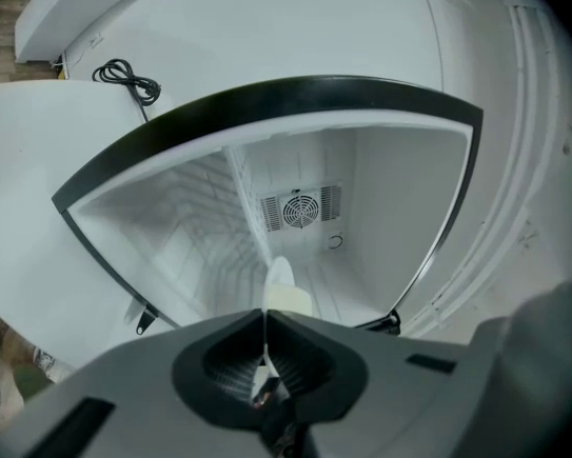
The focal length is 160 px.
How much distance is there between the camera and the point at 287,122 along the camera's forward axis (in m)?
0.08

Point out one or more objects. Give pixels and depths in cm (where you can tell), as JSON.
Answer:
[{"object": "plate", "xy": [279, 277]}, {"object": "round fan grille", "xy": [299, 208], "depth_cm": 34.4}, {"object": "coiled black cable", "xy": [125, 73]}]

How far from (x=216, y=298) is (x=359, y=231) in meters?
0.39

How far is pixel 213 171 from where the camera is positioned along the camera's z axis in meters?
0.28

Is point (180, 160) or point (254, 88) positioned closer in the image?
point (254, 88)

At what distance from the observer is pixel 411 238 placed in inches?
8.56

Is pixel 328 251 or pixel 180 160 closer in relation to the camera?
pixel 180 160

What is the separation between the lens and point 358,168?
0.31 metres

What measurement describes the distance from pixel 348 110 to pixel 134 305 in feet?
1.14

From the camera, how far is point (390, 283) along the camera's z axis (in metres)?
0.28

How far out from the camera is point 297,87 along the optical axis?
72 mm

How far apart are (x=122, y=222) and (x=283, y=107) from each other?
0.22 m

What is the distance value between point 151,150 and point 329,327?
0.15 metres

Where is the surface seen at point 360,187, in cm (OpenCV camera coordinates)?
(16.1, -8.7, 32.5)

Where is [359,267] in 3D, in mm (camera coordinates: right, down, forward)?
(193, 100, 396)

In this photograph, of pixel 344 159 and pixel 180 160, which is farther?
pixel 344 159

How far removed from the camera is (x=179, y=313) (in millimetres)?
218

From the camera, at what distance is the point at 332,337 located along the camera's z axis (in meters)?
0.07
